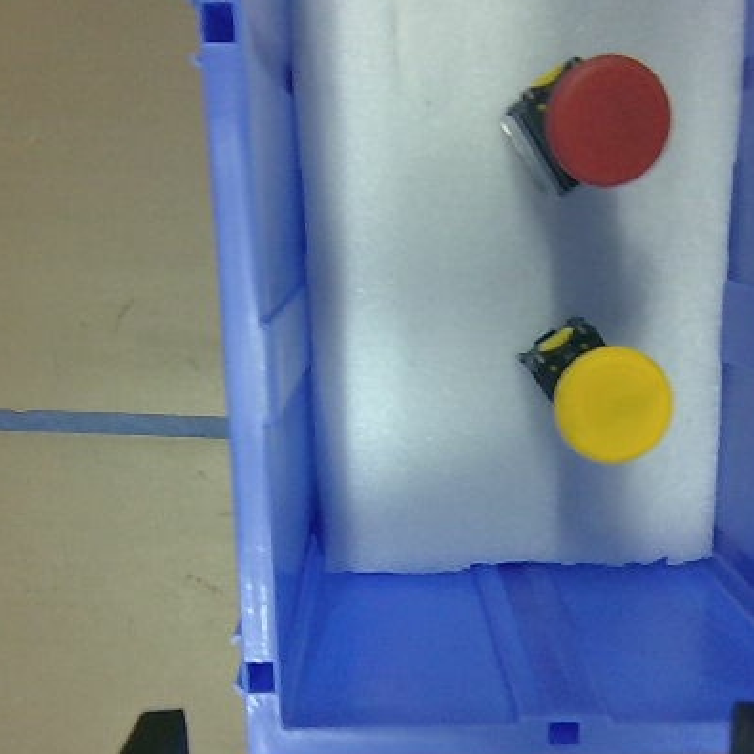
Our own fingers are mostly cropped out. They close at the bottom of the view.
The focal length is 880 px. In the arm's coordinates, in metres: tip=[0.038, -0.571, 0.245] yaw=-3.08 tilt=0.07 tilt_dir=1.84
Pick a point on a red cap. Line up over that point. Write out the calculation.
Red cap: at (609, 105)
Spot straight below the gripper: (409, 458)
Error right in the picture ≈ 0.059 m
Error up in the picture ≈ 0.127 m
Picture right, in the arm's axes = (cos(yaw), sin(yaw)) = (cos(-3.08), sin(-3.08)) = (-0.998, -0.062)
Picture up, in the arm's axes = (-sin(yaw), cos(yaw)) = (0.062, -0.998)
Move = error right × picture right + error up × picture up = 0.059 × (-0.998, -0.062) + 0.127 × (0.062, -0.998) = (-0.051, -0.130) m
Target = tip + move = (0.038, -0.571) + (-0.051, -0.130) = (-0.013, -0.701) m
Length of the move = √((-0.051)² + (-0.130)²) = 0.140 m
Lined up before the move (within 0.02 m)? 0.140 ≥ 0.02, so no
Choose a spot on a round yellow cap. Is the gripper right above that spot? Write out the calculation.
Round yellow cap: at (613, 405)
Spot straight below the gripper: (409, 458)
Error right in the picture ≈ 0.063 m
Error up in the picture ≈ 0.035 m
Picture right, in the arm's axes = (cos(yaw), sin(yaw)) = (cos(-3.08), sin(-3.08)) = (-0.998, -0.062)
Picture up, in the arm's axes = (-sin(yaw), cos(yaw)) = (0.062, -0.998)
Move = error right × picture right + error up × picture up = 0.063 × (-0.998, -0.062) + 0.035 × (0.062, -0.998) = (-0.061, -0.039) m
Target = tip + move = (0.038, -0.571) + (-0.061, -0.039) = (-0.023, -0.610) m
Length of the move = √((-0.061)² + (-0.039)²) = 0.072 m
Lined up (within 0.02 m)? 0.072 ≥ 0.02, so no
